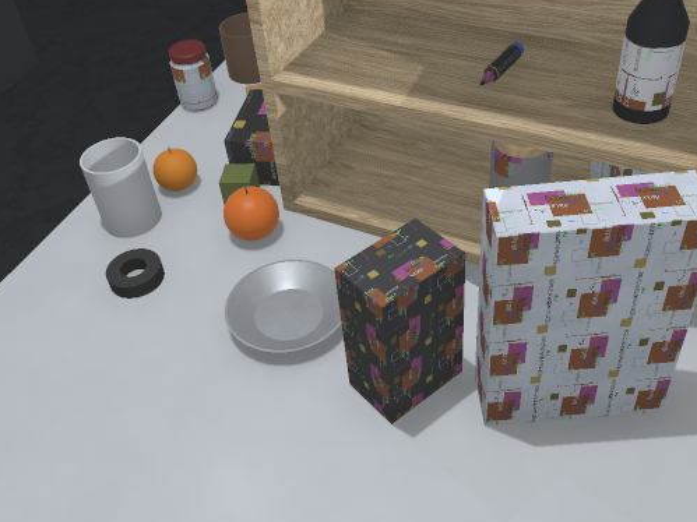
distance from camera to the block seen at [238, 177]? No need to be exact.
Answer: The block seen at [238, 177] appears at a camera distance of 100 cm.
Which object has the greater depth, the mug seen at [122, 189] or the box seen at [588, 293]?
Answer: Of the mug seen at [122, 189] and the box seen at [588, 293], the more distant from the viewpoint is the mug.
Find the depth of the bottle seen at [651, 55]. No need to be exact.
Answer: From where the picture was taken, the bottle seen at [651, 55] is about 69 cm away.
